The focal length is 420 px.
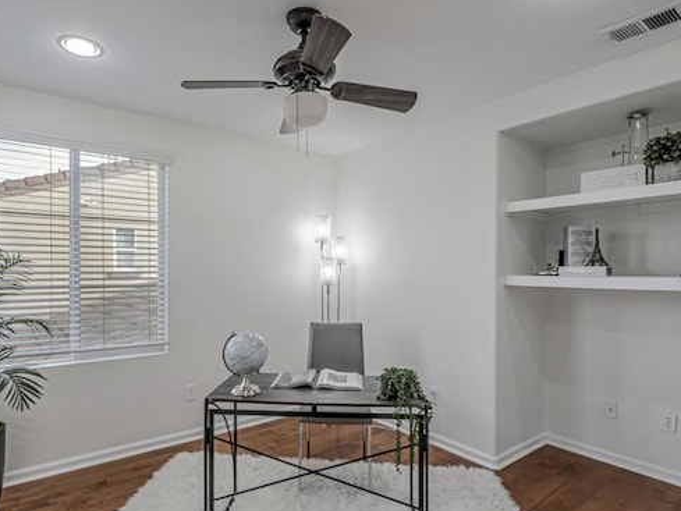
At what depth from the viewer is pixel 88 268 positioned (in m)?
3.00

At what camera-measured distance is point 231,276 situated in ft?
12.2

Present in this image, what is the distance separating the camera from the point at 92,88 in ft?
9.08

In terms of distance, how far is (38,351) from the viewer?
9.13 feet

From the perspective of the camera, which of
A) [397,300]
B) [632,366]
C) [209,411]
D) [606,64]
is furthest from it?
[397,300]

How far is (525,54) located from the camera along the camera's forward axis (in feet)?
7.97

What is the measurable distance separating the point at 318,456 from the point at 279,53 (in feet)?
8.85

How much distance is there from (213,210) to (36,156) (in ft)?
4.20

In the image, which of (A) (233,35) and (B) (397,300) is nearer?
(A) (233,35)

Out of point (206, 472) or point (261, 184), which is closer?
point (206, 472)

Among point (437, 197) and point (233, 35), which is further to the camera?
point (437, 197)

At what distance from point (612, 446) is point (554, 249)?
1488 millimetres

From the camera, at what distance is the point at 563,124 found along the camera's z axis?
116 inches

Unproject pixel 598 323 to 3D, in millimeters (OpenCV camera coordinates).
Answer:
(1909, 511, 3210)

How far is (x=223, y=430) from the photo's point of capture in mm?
3575

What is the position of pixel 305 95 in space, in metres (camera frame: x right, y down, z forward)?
(-0.16, -0.71, 1.91)

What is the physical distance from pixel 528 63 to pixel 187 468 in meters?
3.36

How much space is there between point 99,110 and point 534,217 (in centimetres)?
333

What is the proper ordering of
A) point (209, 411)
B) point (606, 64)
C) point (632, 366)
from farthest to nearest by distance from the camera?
point (632, 366) → point (606, 64) → point (209, 411)

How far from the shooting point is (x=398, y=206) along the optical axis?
12.4 feet

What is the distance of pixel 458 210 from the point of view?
10.9 feet

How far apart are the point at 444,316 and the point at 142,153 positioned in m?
2.67

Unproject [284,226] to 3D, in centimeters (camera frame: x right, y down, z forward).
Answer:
(-54, -28, 406)
